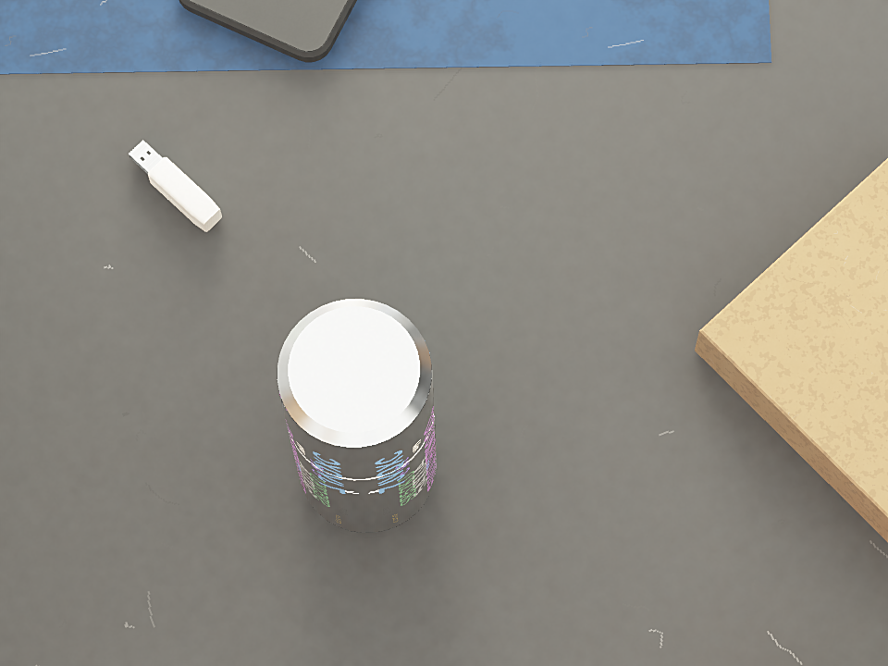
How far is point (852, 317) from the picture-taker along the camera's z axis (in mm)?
1092

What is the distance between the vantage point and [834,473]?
42.66 inches

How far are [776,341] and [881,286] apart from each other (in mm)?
47

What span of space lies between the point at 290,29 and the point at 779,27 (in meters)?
0.197

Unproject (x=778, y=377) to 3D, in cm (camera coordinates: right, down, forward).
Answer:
(12.7, 1.7, 108.6)

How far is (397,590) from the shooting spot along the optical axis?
1090 millimetres

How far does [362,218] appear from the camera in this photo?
113.5 centimetres

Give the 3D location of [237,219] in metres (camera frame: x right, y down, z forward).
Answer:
(-0.082, -0.045, 1.136)

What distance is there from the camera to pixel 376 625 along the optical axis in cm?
108.6

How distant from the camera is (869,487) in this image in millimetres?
1073

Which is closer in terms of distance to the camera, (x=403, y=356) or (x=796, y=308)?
(x=403, y=356)

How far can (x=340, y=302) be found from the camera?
0.987 m

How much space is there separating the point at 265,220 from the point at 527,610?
188 millimetres

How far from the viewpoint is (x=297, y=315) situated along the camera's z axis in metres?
1.123

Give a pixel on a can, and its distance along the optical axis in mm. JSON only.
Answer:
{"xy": [360, 413], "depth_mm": 972}

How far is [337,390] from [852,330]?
0.738ft

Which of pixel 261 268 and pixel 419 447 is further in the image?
pixel 261 268
